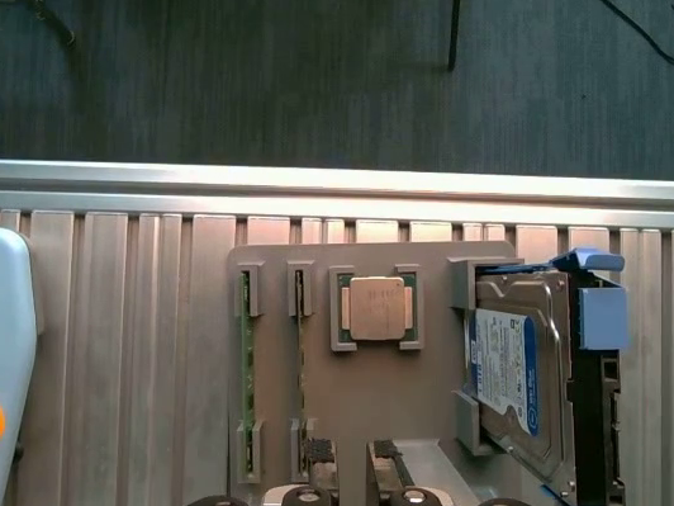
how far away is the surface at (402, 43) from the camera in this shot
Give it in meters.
1.26
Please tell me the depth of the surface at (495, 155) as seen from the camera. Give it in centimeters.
125
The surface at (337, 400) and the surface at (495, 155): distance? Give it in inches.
41
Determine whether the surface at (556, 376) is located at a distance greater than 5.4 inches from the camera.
Yes.
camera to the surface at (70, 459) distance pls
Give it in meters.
0.35
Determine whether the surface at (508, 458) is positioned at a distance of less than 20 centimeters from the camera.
No.
